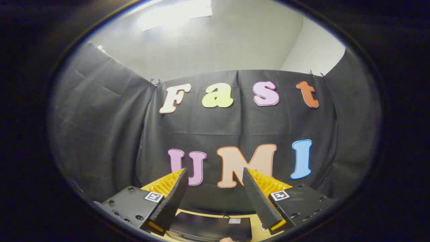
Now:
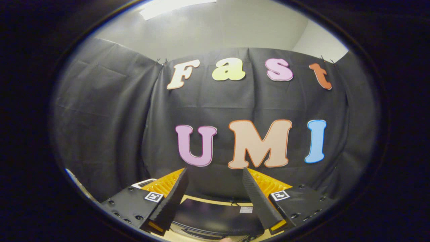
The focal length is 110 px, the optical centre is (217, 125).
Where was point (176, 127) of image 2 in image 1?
[169, 151]
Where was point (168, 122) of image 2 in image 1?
[161, 145]
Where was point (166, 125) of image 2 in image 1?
[159, 147]
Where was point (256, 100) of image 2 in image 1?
[242, 126]
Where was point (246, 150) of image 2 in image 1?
[233, 171]
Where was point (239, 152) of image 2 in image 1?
[227, 174]
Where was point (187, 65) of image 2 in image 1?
[179, 89]
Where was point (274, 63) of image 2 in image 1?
[261, 87]
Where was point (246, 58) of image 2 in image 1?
[235, 83]
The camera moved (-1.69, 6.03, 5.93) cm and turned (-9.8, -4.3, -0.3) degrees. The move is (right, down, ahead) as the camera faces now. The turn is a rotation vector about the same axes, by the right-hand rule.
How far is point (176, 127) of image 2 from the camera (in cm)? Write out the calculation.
In image 1: (169, 151)
Lens distortion: too large to triangulate
Depth ≈ 71.0 cm
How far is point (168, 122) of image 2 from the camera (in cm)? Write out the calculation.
In image 1: (161, 145)
Lens distortion: too large to triangulate
Depth ≈ 73.4 cm
